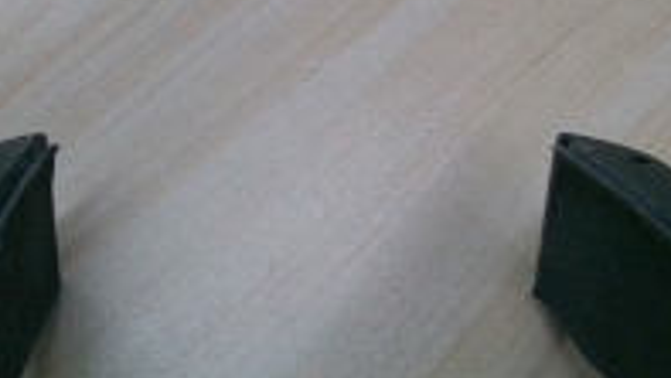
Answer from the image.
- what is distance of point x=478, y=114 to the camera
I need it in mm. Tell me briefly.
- Point x=478, y=114 appears at a camera distance of 130 mm.
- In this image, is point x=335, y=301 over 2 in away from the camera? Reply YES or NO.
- YES.
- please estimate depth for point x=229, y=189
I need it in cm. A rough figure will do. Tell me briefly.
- The camera is separated from point x=229, y=189 by 12 cm.
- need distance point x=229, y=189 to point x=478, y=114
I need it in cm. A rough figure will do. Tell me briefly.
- The straight-line distance between point x=229, y=189 and point x=478, y=114 is 4 cm.
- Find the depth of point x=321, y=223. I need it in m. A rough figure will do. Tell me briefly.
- The depth of point x=321, y=223 is 0.12 m.
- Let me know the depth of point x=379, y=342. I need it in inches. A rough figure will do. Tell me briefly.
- The distance from the camera to point x=379, y=342 is 4 in.
